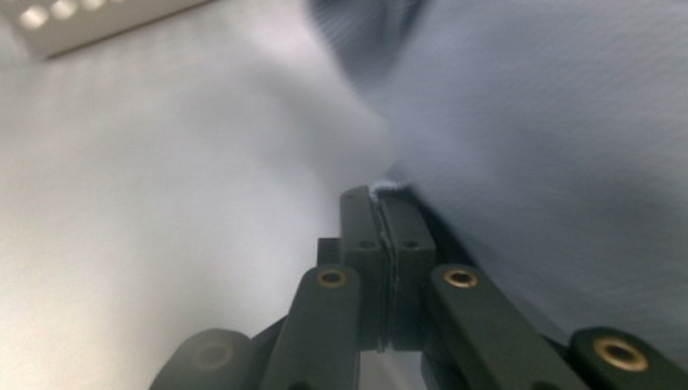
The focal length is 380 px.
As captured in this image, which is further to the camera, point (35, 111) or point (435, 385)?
point (35, 111)

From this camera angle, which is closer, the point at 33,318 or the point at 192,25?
the point at 33,318

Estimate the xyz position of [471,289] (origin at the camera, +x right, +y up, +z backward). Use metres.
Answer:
(0.022, -0.016, -0.066)

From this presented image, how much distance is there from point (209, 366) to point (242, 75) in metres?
0.170

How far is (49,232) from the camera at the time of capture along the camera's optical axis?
0.146m

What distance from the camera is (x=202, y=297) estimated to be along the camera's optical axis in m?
0.126

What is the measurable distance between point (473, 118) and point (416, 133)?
0.051ft

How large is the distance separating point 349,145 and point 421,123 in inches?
3.00

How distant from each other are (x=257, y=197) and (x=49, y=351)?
0.275 ft

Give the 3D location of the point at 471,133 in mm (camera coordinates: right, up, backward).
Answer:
(26, 13, -78)

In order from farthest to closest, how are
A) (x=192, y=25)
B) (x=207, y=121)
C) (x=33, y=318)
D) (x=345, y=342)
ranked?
(x=192, y=25)
(x=207, y=121)
(x=33, y=318)
(x=345, y=342)

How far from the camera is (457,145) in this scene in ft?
0.266

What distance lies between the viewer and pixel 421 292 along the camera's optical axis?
7.5 cm

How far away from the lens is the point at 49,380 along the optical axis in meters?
0.114

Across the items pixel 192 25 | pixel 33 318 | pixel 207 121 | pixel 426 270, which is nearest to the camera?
pixel 426 270

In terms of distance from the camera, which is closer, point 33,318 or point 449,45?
point 449,45

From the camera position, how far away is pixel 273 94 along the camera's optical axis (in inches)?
7.28

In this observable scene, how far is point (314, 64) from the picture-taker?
197 mm

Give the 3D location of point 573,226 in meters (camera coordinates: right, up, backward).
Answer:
(0.043, -0.006, -0.070)

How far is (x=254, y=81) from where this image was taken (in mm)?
192

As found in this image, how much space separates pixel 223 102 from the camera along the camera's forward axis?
18.4cm

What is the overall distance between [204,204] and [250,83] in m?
0.074

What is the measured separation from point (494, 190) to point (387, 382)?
0.212ft
